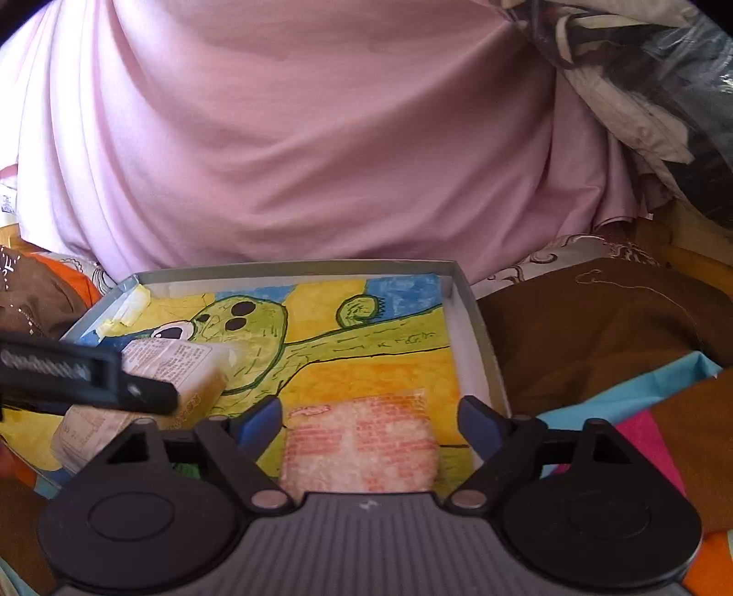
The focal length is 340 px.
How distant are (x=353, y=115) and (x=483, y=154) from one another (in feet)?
0.448

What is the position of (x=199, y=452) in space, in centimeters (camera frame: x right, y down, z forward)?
(-4.5, 3.6, 7.7)

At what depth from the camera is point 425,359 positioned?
22.7cm

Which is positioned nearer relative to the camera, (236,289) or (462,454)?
(462,454)

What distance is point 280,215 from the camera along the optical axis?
0.309 m

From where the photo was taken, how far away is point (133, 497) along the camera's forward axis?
0.152ft

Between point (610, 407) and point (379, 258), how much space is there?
0.788 feet

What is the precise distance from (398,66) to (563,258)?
25.6 centimetres

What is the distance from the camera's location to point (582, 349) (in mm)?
162

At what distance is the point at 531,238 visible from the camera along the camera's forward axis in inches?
11.99

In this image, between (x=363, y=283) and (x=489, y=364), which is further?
(x=363, y=283)

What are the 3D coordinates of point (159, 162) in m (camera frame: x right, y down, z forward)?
(-0.235, -0.173, 0.297)

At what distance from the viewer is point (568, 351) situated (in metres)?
0.167

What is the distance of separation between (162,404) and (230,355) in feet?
0.284

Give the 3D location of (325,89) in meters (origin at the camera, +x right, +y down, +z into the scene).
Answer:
(-0.047, -0.237, 0.293)

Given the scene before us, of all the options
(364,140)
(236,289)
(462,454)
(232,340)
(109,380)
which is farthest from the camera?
(236,289)

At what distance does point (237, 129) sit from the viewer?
11.64 inches

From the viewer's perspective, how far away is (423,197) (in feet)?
1.015

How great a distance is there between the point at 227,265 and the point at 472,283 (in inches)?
9.36

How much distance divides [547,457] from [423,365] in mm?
144

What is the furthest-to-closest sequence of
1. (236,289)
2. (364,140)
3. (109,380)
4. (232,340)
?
(236,289), (364,140), (232,340), (109,380)

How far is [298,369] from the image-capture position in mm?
227
